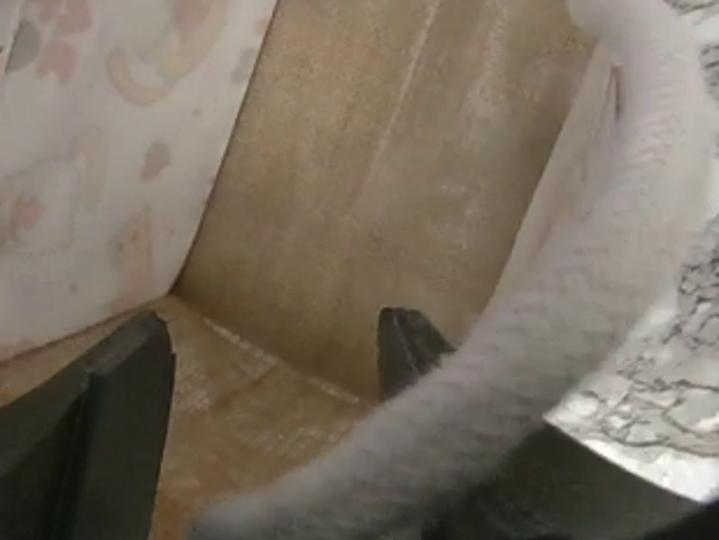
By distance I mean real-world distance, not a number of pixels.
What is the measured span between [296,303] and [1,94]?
151 millimetres

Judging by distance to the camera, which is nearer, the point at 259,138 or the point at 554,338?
the point at 554,338

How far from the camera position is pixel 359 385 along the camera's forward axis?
0.36 meters

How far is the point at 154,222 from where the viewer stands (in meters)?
0.33

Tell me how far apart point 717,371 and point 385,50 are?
15.9 cm

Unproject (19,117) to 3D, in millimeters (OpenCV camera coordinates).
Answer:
(-95, -43, 249)

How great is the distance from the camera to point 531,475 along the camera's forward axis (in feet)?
0.27

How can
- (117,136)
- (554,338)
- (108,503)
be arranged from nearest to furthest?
(554,338) < (108,503) < (117,136)

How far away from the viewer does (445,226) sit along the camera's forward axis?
333 mm

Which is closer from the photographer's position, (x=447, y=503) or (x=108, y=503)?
(x=447, y=503)

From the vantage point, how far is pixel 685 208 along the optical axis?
8.4cm

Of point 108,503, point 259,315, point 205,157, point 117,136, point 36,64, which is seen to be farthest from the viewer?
point 259,315

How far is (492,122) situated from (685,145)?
0.771 ft

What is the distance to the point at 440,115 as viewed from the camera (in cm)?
32.4

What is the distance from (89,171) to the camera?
284 mm

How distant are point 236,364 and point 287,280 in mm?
38

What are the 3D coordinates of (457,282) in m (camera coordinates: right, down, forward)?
(0.035, 0.004, 0.336)

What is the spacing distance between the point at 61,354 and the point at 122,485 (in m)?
0.19

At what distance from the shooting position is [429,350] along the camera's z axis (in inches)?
4.76

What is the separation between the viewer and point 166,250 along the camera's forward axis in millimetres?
347

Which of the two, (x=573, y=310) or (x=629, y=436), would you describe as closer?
(x=573, y=310)

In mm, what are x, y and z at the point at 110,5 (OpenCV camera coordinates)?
(-73, -77, 260)

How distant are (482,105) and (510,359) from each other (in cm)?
25.1
